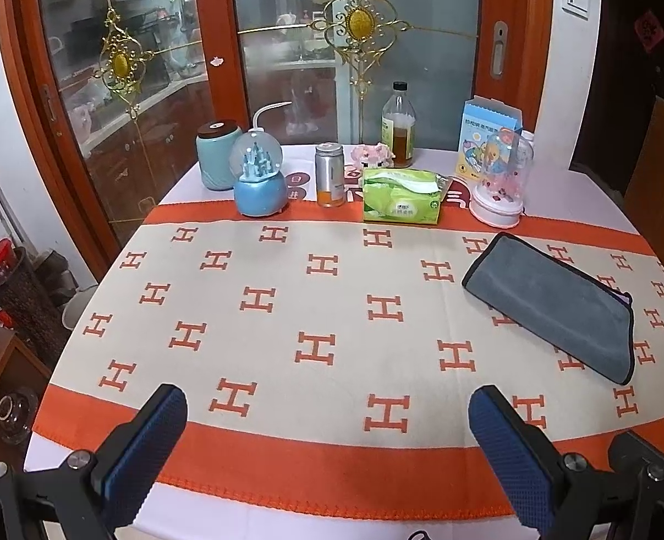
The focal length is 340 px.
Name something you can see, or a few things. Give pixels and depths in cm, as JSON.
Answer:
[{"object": "pink dome toy", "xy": [500, 180], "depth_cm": 54.6}, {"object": "blue snow globe", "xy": [260, 183], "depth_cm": 57.5}, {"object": "grey towel", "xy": [554, 304], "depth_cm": 42.9}, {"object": "can", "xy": [329, 174], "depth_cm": 59.5}, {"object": "cream cloth", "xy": [320, 304], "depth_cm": 45.9}, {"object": "green tissue pack", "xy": [403, 194], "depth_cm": 55.3}]

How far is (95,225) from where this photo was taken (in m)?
1.148

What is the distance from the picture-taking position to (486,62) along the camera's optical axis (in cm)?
68.8

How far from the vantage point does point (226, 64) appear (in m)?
0.732

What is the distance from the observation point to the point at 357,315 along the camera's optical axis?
1.452ft

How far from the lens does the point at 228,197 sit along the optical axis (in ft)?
2.228

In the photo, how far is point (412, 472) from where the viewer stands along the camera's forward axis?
0.955 feet

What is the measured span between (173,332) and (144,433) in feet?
1.273

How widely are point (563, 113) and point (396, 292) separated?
0.778 meters

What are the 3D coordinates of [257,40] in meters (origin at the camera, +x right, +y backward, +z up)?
(-0.185, -0.713, 0.595)

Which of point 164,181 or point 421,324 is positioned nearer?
point 421,324

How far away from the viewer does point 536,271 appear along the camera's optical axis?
0.483 metres

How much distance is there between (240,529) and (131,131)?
114.0 centimetres

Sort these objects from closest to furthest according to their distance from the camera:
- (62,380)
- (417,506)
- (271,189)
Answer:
(417,506) → (62,380) → (271,189)

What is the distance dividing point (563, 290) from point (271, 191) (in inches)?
20.71

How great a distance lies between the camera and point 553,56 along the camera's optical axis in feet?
2.013

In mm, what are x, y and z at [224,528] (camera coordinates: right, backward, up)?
(-105, -248, -251)

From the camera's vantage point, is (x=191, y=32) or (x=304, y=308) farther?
(x=191, y=32)
